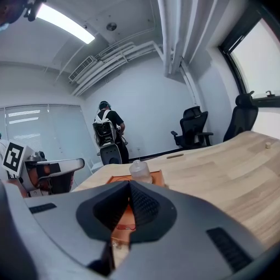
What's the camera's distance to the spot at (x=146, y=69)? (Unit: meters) 1.82 meters.
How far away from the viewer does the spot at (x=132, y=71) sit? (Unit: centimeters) 192 centimeters.
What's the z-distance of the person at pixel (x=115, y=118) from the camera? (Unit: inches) 50 inches.
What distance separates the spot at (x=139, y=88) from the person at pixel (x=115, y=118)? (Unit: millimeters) 1335 millimeters.
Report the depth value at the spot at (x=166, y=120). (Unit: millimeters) 2044 millimeters.
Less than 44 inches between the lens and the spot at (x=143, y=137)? No.
